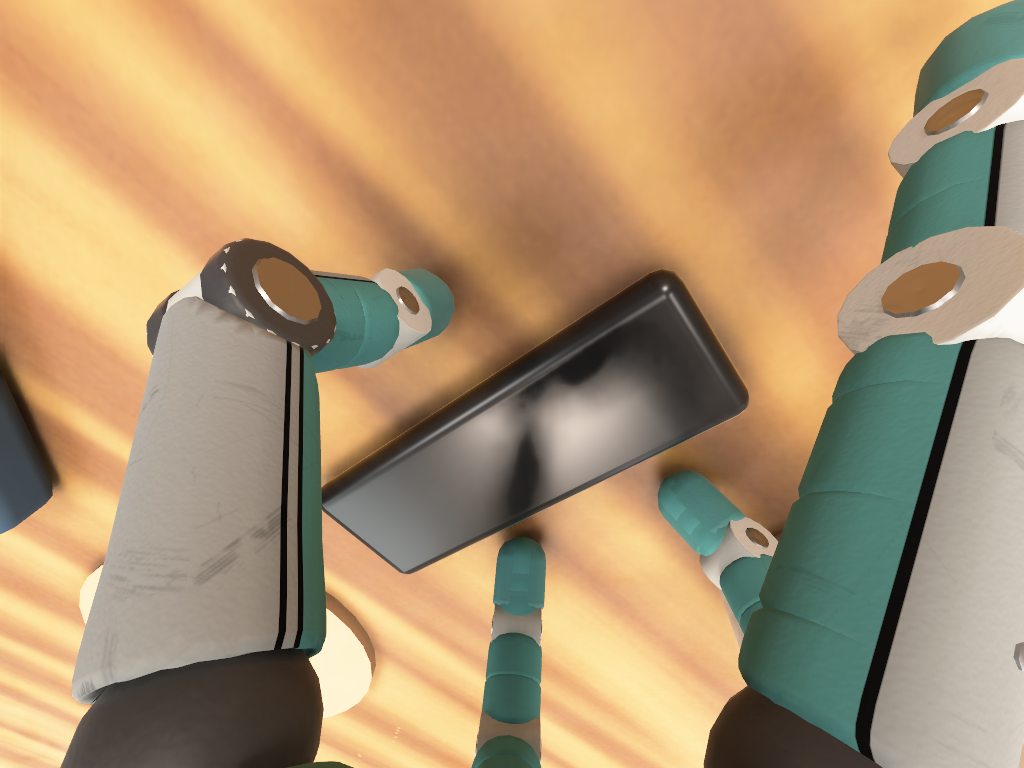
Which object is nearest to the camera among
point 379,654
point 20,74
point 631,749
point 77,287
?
point 20,74

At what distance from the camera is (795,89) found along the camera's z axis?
0.096 m

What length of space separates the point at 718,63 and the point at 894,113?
4.0 cm

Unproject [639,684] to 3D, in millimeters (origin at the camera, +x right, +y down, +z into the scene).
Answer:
(62, 145, 218)

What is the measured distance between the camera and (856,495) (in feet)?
0.136

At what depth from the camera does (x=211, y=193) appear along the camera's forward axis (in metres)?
0.117

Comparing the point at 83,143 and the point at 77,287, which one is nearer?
the point at 83,143

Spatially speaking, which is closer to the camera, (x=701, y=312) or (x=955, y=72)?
(x=955, y=72)

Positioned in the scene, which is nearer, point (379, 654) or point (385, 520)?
point (385, 520)

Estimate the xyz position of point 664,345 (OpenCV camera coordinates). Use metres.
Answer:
(0.039, -0.010, 0.115)

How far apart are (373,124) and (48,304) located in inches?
4.67

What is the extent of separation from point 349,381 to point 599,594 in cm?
13.1

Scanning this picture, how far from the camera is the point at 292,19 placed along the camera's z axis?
0.319 ft

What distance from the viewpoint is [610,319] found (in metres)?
0.114

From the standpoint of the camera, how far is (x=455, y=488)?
0.479 ft

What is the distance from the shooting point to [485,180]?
0.362ft

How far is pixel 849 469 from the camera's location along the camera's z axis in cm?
4.3

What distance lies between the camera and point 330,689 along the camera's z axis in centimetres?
22.7

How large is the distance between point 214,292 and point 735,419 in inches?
5.36

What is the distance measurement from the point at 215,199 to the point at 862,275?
0.168 m

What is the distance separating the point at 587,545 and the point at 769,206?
0.127 metres

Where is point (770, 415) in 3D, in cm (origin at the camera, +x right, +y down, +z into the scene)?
(7.9, 1.0, 13.7)

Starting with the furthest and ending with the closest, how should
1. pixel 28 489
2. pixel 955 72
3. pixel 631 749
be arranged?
pixel 631 749, pixel 28 489, pixel 955 72
